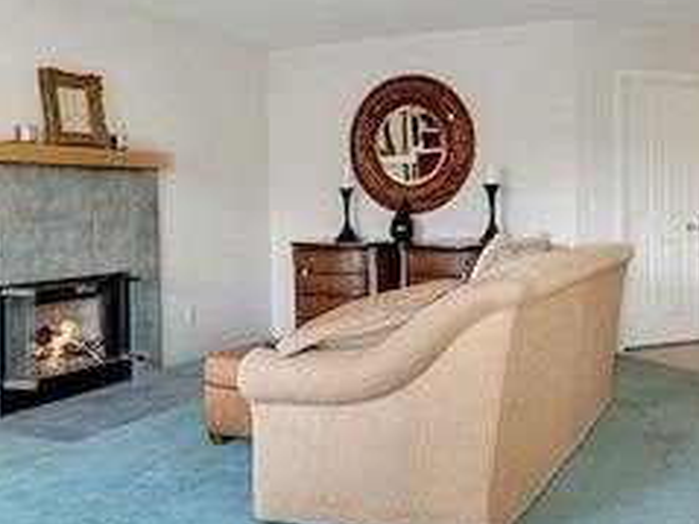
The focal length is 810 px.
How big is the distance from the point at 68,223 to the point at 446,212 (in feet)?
8.45

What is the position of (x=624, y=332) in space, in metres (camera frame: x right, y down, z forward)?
(2.03, 0.51, 5.75)

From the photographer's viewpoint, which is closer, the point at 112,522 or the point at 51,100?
the point at 112,522

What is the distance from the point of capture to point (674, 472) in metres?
3.21

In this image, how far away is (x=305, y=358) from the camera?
111 inches

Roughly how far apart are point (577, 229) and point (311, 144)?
2.31 m

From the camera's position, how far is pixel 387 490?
2.71 m

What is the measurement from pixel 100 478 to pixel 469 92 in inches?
145

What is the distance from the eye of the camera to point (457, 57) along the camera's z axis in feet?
19.4

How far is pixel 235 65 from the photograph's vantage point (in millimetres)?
6473

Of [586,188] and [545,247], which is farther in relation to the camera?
[586,188]

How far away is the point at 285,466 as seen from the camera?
9.44ft

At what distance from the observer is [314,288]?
612 centimetres

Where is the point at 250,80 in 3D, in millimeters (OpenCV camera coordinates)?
(-752, -1463, 6614)

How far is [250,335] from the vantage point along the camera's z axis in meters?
6.73

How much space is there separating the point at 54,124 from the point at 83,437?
6.27 ft

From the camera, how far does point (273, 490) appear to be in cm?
291

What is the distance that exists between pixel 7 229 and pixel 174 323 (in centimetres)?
155

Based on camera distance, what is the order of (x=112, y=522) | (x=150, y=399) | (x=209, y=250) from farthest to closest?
(x=209, y=250) → (x=150, y=399) → (x=112, y=522)

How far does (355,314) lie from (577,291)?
91 cm

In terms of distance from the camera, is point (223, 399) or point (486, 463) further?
point (223, 399)

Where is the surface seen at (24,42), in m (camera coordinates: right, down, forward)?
(-1.83, -1.28, 4.94)

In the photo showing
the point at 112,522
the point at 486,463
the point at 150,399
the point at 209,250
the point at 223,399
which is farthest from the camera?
the point at 209,250
